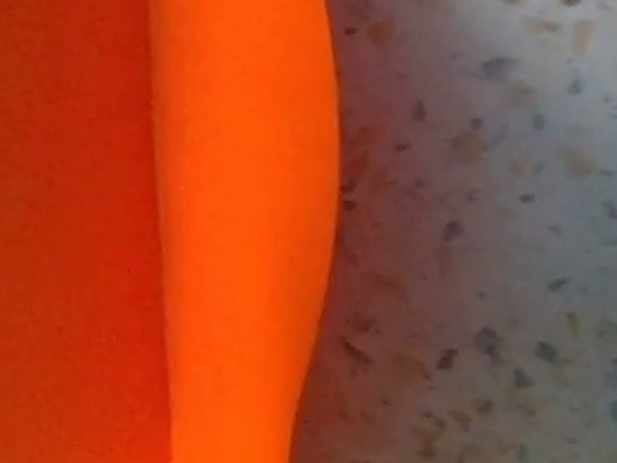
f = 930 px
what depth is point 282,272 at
10.0 centimeters.
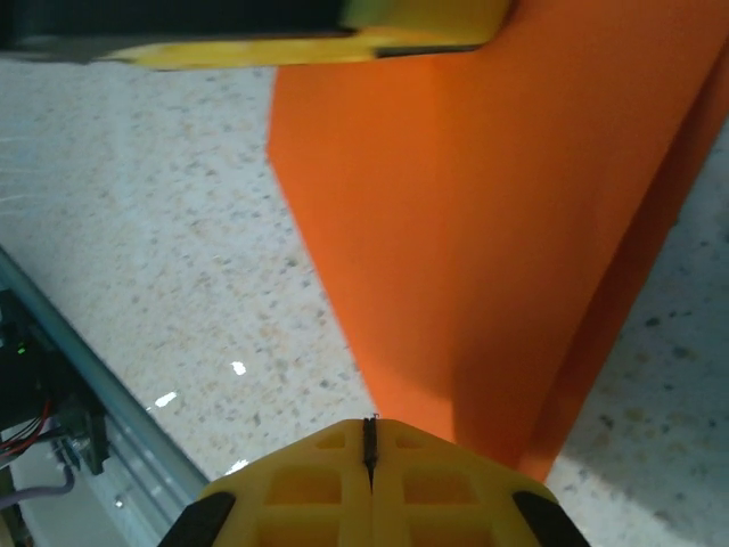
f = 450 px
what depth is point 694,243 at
7.1 centimeters.
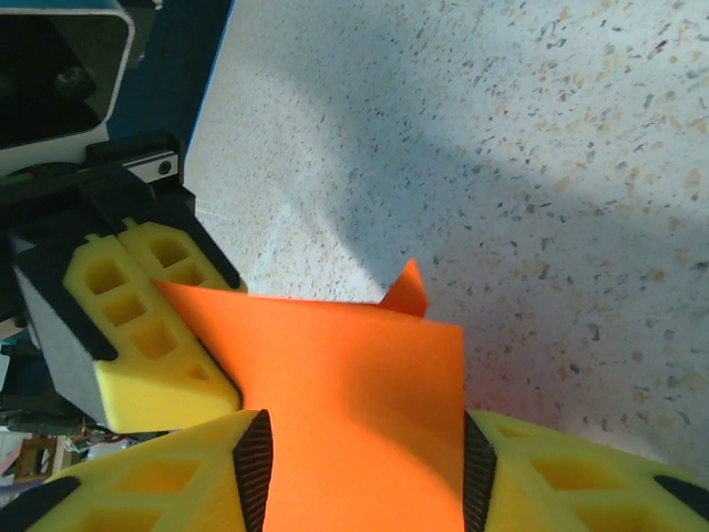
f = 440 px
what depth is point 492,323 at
13.5 centimeters.
